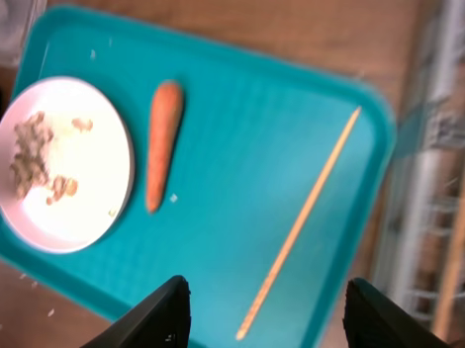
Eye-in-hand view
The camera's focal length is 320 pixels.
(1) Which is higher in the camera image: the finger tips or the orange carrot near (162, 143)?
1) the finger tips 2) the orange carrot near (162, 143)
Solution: 2
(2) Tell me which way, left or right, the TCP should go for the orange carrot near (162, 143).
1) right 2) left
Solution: 2
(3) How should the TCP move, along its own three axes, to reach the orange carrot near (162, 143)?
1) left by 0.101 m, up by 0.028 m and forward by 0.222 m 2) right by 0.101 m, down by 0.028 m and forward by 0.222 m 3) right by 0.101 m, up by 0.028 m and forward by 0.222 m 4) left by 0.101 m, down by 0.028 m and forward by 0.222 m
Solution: 4
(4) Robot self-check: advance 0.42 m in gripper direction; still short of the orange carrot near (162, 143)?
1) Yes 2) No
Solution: 2
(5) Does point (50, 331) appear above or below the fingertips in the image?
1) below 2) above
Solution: 1
